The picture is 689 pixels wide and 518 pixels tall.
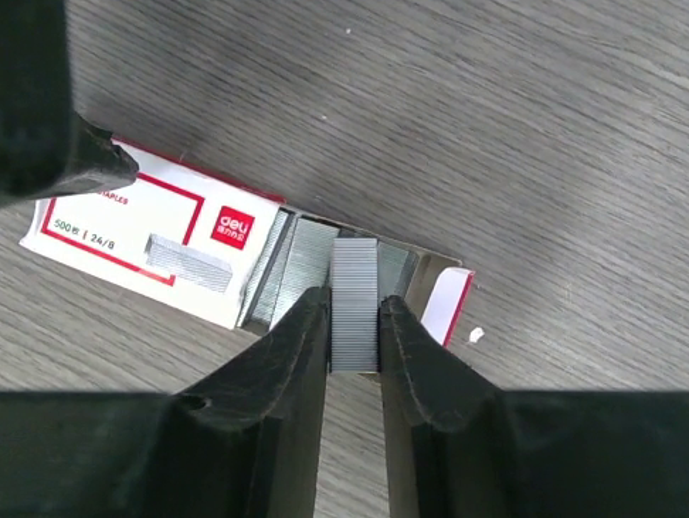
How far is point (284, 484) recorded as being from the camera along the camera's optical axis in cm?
8.2

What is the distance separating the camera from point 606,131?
154 mm

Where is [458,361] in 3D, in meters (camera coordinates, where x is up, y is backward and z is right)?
(-0.018, -0.097, 0.020)

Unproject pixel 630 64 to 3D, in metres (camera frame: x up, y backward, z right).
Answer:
(0.055, -0.152, 0.081)

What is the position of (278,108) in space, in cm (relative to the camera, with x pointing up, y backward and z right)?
(4.4, -16.2, -1.9)

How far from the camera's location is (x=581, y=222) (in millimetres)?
157

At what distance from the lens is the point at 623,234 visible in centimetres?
15.6

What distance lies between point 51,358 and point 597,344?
166 mm

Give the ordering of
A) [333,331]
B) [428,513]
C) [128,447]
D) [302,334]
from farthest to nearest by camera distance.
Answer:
[333,331], [302,334], [428,513], [128,447]

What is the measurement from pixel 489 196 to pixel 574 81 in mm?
40

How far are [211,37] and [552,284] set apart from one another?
0.123 meters

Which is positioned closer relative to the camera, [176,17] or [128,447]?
[128,447]

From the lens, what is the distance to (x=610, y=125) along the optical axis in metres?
0.154

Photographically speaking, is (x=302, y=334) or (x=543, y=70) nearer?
(x=302, y=334)

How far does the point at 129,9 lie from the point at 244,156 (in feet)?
0.183

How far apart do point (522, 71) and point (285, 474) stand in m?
0.126

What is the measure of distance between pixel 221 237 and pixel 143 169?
29 millimetres

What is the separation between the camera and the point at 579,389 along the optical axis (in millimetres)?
162

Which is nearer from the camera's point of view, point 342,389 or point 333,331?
point 333,331

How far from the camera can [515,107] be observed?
0.511ft

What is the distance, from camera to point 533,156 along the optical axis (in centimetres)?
15.6

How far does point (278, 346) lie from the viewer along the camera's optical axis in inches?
4.12

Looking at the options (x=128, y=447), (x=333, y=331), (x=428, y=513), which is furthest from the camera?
(x=333, y=331)
